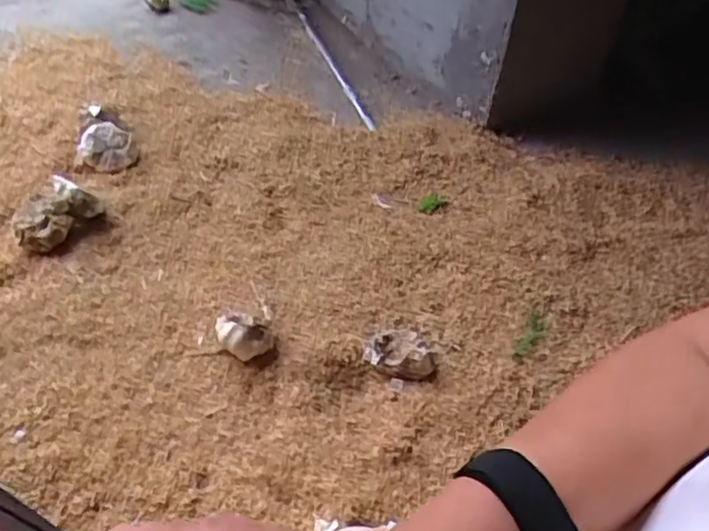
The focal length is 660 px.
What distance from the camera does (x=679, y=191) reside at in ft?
3.72

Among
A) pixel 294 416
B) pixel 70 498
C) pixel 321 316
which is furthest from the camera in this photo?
pixel 321 316

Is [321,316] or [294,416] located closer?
[294,416]

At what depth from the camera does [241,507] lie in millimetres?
659

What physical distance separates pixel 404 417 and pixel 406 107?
0.68 m

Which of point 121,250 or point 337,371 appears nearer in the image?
point 337,371

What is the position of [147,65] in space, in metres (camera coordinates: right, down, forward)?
(-0.353, -0.342, 1.125)

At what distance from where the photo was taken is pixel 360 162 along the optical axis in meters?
1.06

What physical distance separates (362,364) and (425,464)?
14.3cm

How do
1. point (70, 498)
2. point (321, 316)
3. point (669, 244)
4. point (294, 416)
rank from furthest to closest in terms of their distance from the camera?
1. point (669, 244)
2. point (321, 316)
3. point (294, 416)
4. point (70, 498)

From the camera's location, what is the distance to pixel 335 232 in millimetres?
949

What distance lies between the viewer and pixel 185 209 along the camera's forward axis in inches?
36.29

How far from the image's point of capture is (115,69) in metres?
1.12

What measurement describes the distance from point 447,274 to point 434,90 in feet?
1.64

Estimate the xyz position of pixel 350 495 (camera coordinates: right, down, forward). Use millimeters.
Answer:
(-4, 229, 655)

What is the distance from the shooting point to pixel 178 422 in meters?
0.72

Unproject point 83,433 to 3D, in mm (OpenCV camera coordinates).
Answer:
(-283, 176, 690)

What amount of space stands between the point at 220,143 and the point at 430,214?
344 mm

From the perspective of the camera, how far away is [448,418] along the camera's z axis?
74.5 cm

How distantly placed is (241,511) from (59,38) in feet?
3.18

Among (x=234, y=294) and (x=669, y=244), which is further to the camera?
(x=669, y=244)

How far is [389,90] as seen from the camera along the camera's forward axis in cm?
127.0

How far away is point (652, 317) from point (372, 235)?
402mm
